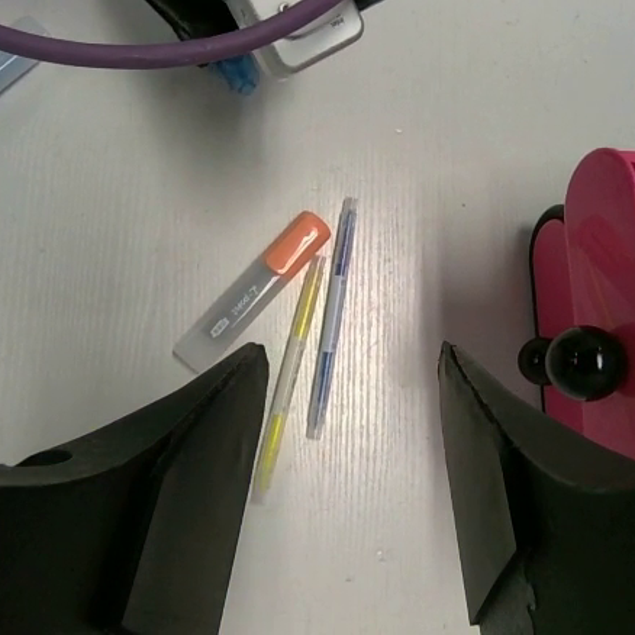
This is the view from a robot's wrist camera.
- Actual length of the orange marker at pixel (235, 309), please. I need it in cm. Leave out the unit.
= 11.8
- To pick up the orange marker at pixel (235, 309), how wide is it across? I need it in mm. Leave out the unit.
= 23
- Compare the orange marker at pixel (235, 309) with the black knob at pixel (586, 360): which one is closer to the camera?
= black knob
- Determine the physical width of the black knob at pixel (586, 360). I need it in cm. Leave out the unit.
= 3.1
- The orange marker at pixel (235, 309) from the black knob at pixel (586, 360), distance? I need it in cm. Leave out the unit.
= 20.1
